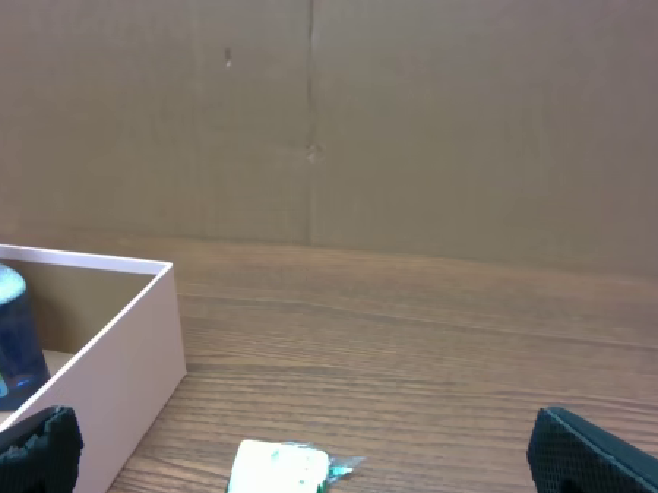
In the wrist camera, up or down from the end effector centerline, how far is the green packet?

16.0cm down

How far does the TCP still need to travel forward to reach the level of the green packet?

13.2cm

